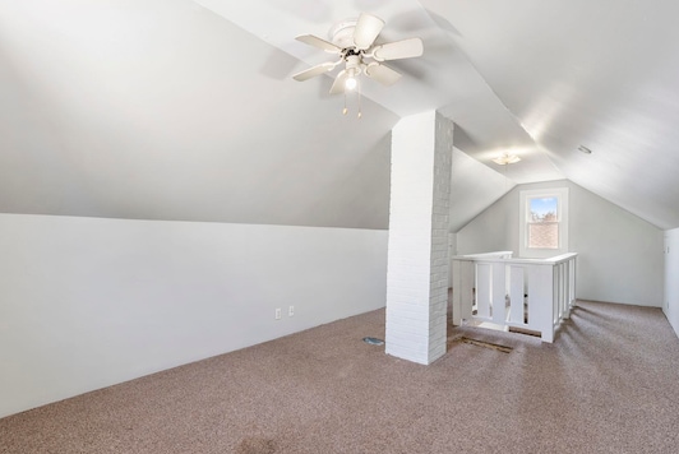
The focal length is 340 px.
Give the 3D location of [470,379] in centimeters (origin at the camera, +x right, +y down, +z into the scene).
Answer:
(115, 136, 308)

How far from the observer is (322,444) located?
2046 mm

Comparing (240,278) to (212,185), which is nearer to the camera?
(212,185)

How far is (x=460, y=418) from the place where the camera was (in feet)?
7.91

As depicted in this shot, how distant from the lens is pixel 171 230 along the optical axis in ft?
10.2

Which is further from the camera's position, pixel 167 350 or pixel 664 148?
pixel 167 350

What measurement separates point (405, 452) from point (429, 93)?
9.12ft

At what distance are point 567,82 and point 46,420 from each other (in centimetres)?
388

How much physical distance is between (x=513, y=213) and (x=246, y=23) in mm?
7323

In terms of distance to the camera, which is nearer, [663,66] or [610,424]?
[663,66]

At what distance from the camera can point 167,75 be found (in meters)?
2.09

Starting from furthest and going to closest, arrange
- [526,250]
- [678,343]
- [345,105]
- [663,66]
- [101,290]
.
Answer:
1. [526,250]
2. [678,343]
3. [345,105]
4. [101,290]
5. [663,66]

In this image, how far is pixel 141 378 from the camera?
284cm

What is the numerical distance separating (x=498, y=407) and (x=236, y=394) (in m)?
2.01

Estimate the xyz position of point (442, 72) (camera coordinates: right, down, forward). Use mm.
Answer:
(775, -1191, 2680)

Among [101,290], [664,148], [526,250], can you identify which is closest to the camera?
[664,148]

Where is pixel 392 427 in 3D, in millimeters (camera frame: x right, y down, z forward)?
(344, 1350, 2269)

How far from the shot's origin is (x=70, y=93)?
1846mm

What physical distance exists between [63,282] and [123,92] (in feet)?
5.05

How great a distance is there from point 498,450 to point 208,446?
1742 mm

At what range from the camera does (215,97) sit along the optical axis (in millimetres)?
2370

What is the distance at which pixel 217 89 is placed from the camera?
2.34 meters

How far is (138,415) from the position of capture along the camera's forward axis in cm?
228
